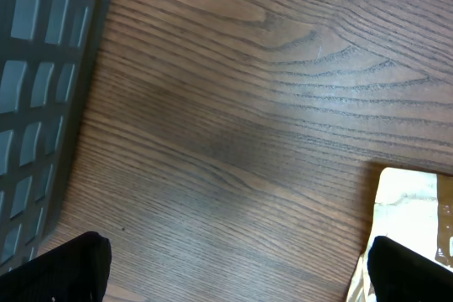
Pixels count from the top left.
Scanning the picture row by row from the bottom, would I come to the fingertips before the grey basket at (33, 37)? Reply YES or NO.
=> YES.
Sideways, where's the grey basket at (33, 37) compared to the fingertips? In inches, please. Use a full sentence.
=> For the fingers to line up with the grey basket at (33, 37), the hand should shift 3.9 inches left.
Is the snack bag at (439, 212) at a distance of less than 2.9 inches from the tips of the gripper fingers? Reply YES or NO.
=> NO
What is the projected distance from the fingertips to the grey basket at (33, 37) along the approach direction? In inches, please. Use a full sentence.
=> The axial distance from the jaws to the grey basket at (33, 37) is 2.8 inches.
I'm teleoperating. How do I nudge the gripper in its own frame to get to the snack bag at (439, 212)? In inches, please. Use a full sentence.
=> In the gripper frame, the offset from the fingertips to the snack bag at (439, 212) is 5.9 inches right, 2.1 inches down and 3.4 inches forward.
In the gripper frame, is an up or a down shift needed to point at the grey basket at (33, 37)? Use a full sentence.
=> For pointing at the grey basket at (33, 37), the required vertical shift in the gripper's frame is up.
